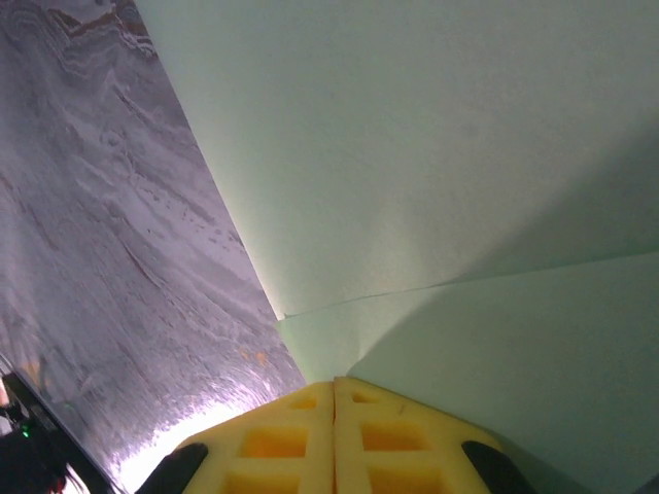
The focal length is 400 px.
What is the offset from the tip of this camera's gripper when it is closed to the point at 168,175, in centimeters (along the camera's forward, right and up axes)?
(2.2, -4.8, 5.6)

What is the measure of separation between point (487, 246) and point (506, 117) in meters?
0.019

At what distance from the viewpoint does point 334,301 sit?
0.284ft

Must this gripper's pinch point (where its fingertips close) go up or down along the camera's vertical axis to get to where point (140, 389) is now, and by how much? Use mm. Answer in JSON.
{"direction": "down", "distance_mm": 29}

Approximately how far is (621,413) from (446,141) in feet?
0.154

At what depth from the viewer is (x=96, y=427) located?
25.1 cm

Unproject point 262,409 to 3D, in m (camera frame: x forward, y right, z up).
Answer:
(0.077, -0.013, -0.031)

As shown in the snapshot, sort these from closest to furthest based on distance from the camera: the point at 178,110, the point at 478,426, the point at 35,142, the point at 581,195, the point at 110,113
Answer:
the point at 581,195 → the point at 478,426 → the point at 178,110 → the point at 110,113 → the point at 35,142

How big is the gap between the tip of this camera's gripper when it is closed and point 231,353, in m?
0.042

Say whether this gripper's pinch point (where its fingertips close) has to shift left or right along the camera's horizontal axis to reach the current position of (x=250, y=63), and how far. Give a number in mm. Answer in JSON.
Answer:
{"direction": "left", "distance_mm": 17}

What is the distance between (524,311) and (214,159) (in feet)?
0.250

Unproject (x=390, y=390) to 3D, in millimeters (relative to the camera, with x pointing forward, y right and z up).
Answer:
(84, 13, -30)

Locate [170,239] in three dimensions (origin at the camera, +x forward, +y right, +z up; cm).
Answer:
(12.5, -5.0, 0.3)

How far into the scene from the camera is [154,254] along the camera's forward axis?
135 millimetres

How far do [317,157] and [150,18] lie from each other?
62mm

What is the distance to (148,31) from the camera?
102mm

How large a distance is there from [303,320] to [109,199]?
95mm

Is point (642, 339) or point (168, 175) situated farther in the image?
point (168, 175)

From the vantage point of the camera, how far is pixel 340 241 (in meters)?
0.081

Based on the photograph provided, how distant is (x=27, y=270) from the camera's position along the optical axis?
9.79 inches

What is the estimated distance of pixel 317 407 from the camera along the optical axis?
0.077 m

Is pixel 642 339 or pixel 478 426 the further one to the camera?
pixel 478 426

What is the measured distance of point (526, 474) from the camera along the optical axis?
0.070 m

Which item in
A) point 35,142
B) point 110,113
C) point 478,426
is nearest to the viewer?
point 478,426

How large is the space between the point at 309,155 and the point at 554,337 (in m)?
0.053

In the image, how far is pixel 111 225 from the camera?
0.150m

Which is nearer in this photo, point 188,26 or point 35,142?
point 188,26
